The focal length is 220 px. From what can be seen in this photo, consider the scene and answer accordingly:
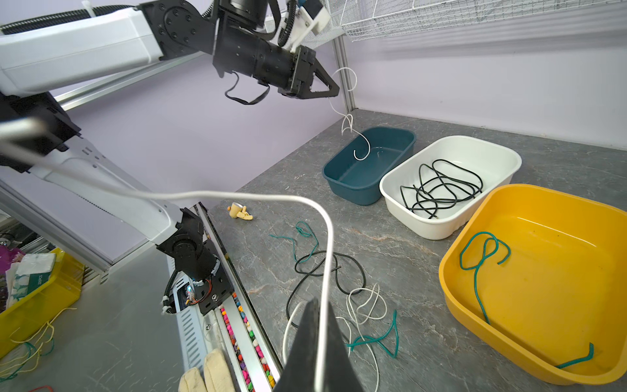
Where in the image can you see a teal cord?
[475,276]

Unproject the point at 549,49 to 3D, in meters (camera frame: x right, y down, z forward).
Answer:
(0.490, -0.274, 0.462)

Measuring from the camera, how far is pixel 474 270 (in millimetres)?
345

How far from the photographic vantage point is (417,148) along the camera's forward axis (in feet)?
2.06

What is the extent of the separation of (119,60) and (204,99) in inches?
16.12

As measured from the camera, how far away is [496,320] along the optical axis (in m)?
0.29

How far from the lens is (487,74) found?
0.57m

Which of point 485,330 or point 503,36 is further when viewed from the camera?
point 503,36

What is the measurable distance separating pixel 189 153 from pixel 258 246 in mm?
386

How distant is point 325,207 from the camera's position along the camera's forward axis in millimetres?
564

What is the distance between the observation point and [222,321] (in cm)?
42.1

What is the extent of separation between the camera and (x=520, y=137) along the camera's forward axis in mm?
532

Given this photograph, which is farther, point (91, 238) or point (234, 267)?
point (91, 238)

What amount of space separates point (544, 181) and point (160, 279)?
0.87 meters

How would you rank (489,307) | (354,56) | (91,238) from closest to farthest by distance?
1. (489,307)
2. (91,238)
3. (354,56)

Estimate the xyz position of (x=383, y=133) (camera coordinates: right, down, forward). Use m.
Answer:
(0.193, -0.151, 0.641)

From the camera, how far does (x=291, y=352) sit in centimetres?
6.5

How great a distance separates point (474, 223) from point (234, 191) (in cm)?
73.1
